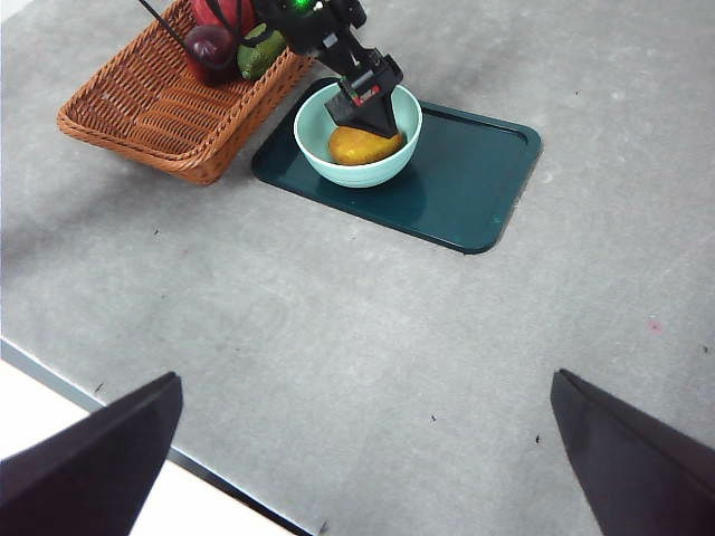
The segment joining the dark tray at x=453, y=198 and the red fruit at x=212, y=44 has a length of thirty-one centimetres.
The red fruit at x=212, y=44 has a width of five centimetres.
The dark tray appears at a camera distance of forty-eight centimetres.
